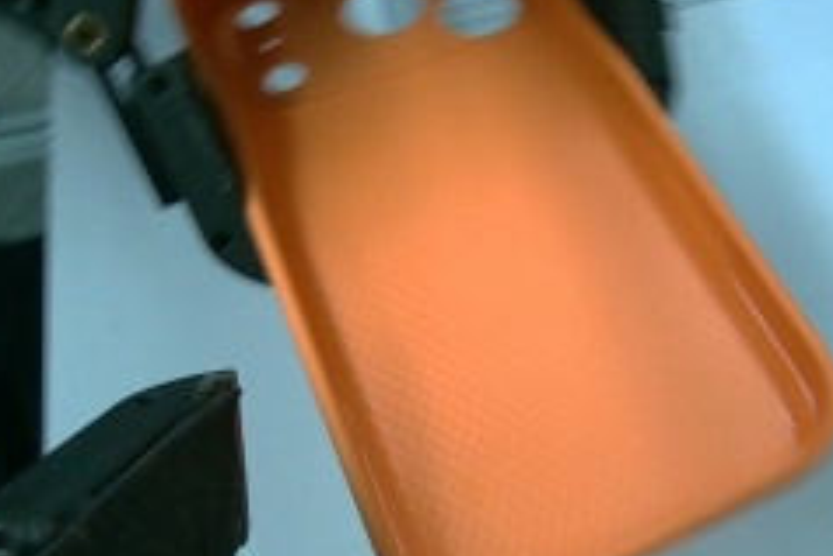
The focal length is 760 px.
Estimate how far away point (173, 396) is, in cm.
7.7
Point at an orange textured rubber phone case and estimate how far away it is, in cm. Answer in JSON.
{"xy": [572, 375], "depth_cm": 13.3}
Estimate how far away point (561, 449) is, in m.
0.128
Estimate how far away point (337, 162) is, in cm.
15.1
